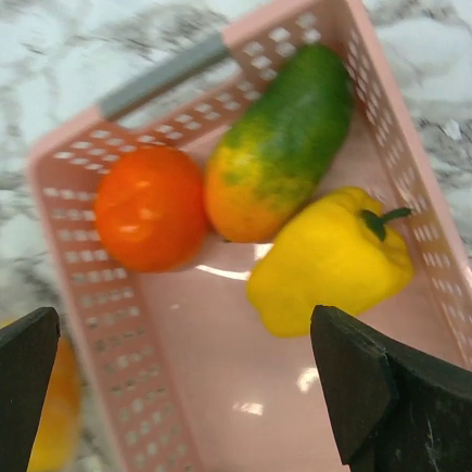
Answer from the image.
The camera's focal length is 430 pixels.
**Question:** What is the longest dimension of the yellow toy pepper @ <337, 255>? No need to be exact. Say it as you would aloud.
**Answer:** Nine centimetres

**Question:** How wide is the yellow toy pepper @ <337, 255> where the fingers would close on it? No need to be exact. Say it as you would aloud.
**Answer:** Six centimetres

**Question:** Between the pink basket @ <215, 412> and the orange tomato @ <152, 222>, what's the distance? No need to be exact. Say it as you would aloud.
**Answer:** Fifteen centimetres

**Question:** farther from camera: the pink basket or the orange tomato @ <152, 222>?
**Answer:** The pink basket

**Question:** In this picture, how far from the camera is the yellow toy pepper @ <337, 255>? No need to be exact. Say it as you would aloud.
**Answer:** Twenty-one centimetres

